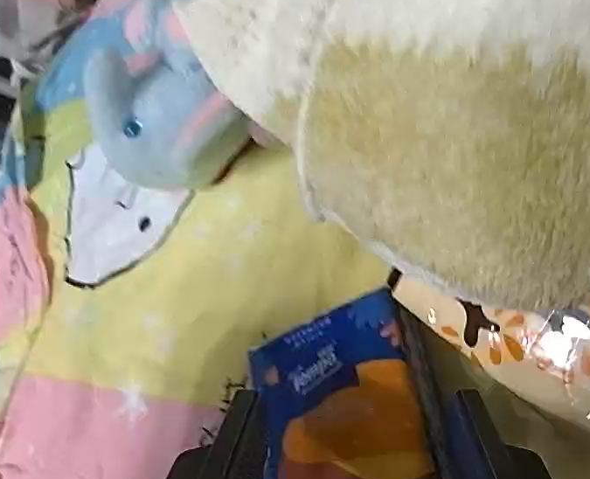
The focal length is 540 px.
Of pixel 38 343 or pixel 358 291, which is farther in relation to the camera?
pixel 38 343

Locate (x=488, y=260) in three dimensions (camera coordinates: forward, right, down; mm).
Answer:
(101, 38, 4)

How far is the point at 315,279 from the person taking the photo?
0.641 ft

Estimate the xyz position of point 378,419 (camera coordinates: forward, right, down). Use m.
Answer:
(0.126, 0.020, 0.044)

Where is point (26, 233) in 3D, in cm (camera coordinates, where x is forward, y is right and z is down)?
(37.6, -20.6, -0.6)

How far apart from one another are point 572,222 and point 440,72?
0.135 ft

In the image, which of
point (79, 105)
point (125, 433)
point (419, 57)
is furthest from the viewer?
point (79, 105)

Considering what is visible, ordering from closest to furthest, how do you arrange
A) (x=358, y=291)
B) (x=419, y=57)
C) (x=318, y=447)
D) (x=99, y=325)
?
(x=419, y=57) < (x=318, y=447) < (x=358, y=291) < (x=99, y=325)

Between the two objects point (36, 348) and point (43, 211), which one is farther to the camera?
point (43, 211)

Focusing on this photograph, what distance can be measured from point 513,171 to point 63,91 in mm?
475

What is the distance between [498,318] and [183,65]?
18.3 centimetres

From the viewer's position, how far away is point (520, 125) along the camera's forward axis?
88mm

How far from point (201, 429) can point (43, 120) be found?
1.261 feet

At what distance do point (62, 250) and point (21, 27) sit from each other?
1.438 ft

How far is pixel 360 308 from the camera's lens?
0.144m

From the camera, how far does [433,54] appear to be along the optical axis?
0.349ft

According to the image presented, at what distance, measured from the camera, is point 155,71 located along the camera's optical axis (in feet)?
0.776

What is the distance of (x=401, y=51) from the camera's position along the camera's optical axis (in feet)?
0.378

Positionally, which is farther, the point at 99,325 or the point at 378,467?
the point at 99,325

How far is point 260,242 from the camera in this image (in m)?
0.224

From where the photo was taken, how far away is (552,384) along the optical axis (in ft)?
0.336

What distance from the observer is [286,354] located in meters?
0.152

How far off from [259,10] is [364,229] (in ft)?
0.331
